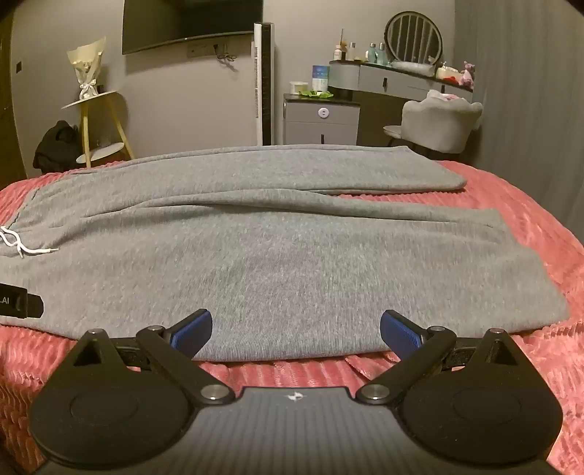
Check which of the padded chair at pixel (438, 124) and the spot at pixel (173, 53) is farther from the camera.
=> Farther: the spot at pixel (173, 53)
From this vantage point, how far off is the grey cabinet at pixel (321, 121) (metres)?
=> Close to 1.372 metres.
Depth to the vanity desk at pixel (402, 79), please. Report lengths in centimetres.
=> Close to 121.2 centimetres.
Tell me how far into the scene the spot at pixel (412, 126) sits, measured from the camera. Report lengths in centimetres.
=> I'd estimate 122.4 centimetres.
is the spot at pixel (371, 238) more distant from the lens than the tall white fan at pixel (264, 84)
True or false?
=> false
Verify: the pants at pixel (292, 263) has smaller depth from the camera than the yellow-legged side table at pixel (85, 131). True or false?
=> true
